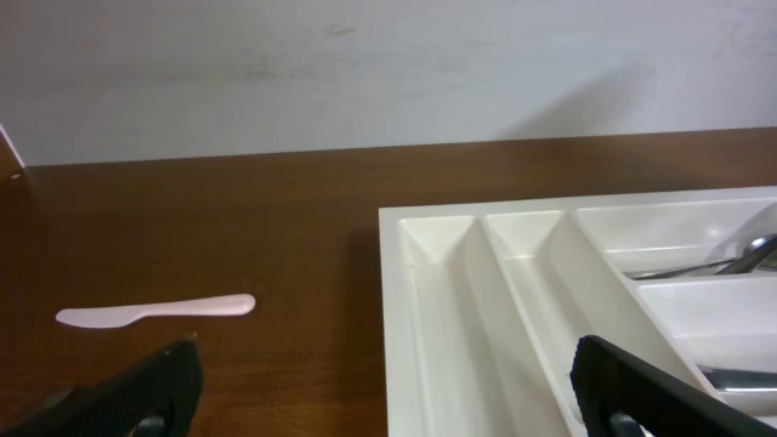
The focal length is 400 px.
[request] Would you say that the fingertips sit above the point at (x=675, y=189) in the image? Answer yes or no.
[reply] No.
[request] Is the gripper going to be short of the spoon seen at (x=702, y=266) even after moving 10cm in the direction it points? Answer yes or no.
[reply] yes
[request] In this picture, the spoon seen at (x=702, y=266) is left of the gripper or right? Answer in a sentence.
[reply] To reach the spoon seen at (x=702, y=266), the hand has to go right.
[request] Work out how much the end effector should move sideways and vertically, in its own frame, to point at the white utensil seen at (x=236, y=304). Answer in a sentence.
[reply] It's 13.3cm to the left and 14.4cm down in the gripper's frame.
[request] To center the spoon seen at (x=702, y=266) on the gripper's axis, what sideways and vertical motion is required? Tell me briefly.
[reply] You'd move 28.8cm to the right and 12.5cm down.
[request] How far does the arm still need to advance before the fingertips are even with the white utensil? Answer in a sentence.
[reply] Projected onto the approach axis, the distance from the fingertips to the white utensil comes to 20.3cm.
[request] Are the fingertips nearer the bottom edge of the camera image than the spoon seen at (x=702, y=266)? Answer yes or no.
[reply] Yes.
